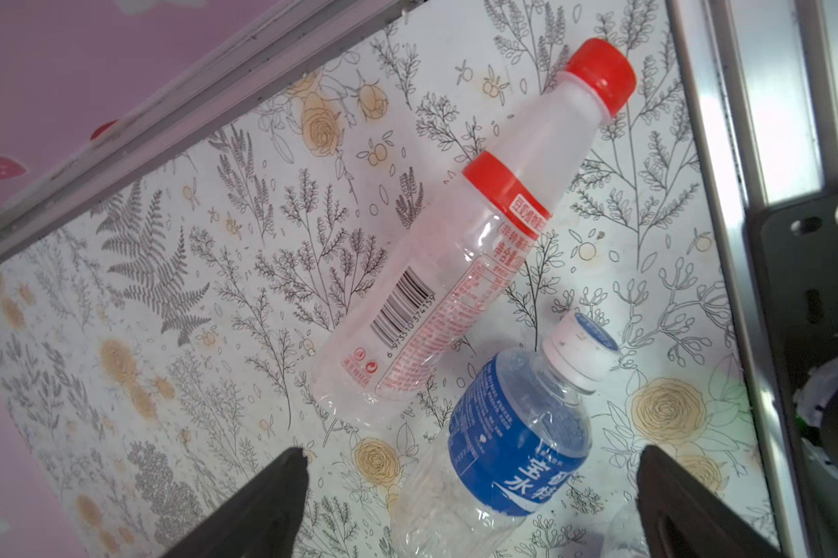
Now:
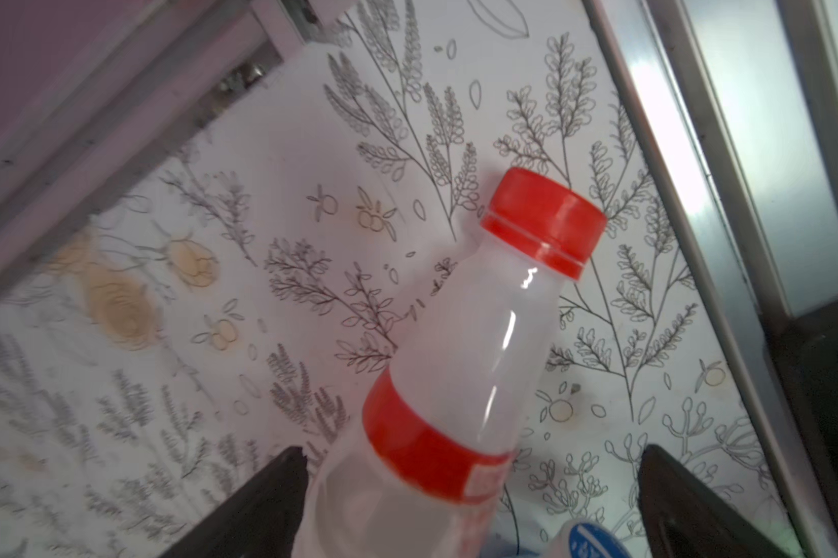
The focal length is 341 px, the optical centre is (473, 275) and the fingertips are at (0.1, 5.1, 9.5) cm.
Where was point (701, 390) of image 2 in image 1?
[691, 253]
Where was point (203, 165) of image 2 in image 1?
[397, 38]
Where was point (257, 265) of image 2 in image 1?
[411, 109]
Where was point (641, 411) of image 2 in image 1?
[644, 262]
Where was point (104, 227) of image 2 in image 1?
[327, 70]
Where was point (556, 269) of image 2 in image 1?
[603, 100]
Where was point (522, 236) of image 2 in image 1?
[588, 74]
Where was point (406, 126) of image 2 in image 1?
[528, 29]
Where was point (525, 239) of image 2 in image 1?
[589, 76]
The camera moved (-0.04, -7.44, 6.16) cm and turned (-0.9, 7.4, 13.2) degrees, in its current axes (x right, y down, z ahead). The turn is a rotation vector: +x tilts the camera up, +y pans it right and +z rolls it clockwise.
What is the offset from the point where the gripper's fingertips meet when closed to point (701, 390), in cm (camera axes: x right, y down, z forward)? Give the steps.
In image 1: (691, 253)
Lens distortion: small
Without the rotation = (691, 253) rotated by (0.9, -7.4, -13.2) degrees = (624, 208)
Parallax in y = 208 − 390 = -182 px
Pixels from centre = 208 − 275 = -67 px
Depth = (focal length × move down − pixels from centre × move ahead) ÷ parallax = (341 × (-7.44) − (-67) × 6.16) ÷ (-182) = (-2537.04 − (-412.72)) ÷ (-182) = -2124.32 ÷ (-182) = 11.7 cm
Right of the camera ≈ 7.8 cm
Down from the camera ≈ 3.7 cm
Offset = (right, down, depth) − fingertips = (7.8, 3.7, 11.7) − (0.1, 5.1, 9.5) = (7.7, -1.4, 2.2) cm
Would closing now pinch that exact spot? no
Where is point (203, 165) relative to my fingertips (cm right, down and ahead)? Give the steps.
In image 1: (397, 38)
Lens distortion: small, but non-square pixels can throw off triangulation
Depth ≈ 11.6 cm
Right of the camera ≈ -9.2 cm
Down from the camera ≈ -3.5 cm
Offset = (right, down, depth) − fingertips = (-9.2, -3.5, 11.6) − (0.1, 5.1, 9.5) = (-9.3, -8.6, 2.1) cm
Would closing now pinch that exact spot? no
